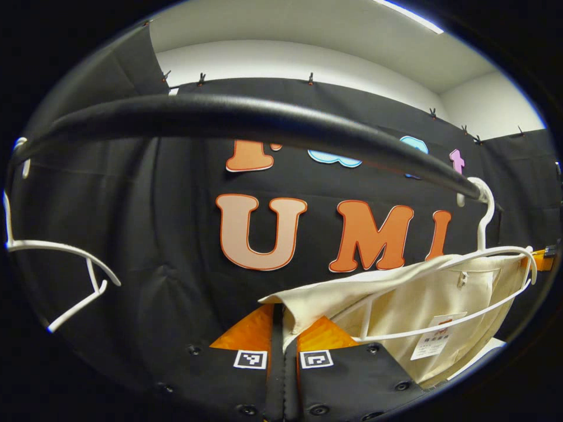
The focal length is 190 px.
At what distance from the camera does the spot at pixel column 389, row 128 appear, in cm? approx. 70.5 centimetres
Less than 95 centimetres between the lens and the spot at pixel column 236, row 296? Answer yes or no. yes
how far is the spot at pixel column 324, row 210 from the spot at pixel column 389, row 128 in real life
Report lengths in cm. approx. 58.0 centimetres
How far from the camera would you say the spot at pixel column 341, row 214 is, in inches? approx. 25.0 inches
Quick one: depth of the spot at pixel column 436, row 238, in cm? approx. 64.4 centimetres
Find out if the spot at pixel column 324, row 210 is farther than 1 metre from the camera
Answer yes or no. no
